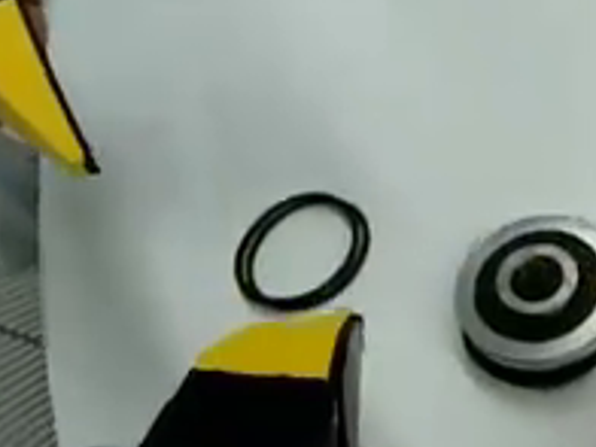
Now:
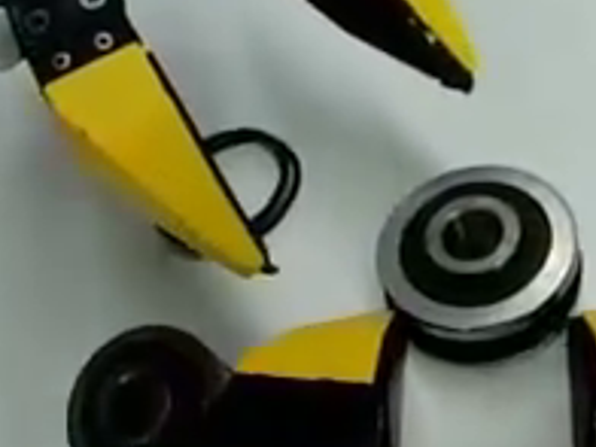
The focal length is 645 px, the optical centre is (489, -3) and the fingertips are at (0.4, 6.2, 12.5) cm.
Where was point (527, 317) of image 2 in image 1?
[587, 346]
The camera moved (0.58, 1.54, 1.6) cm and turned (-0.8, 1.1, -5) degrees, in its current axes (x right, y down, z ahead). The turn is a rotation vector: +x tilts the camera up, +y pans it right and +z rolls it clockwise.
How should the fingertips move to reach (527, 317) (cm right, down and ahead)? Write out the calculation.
Match in image 1: (587, 346)
Lens distortion: too large to triangulate
Depth by eye: about 11.2 cm
Right of the camera: about 0.7 cm
Down from the camera: about 6.1 cm
From the fingertips = (right, down, depth) - fingertips = (0.7, 6.1, 11.2) - (0.4, 6.2, 12.5) = (0.3, -0.1, -1.3) cm
Between the fingers? yes
